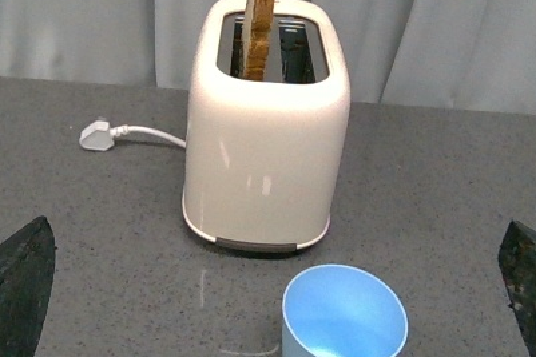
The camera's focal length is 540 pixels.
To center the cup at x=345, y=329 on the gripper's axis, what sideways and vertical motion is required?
Move 0.08 meters to the right and 0.24 meters down.
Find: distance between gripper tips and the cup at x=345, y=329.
About 0.31 meters straight-line.
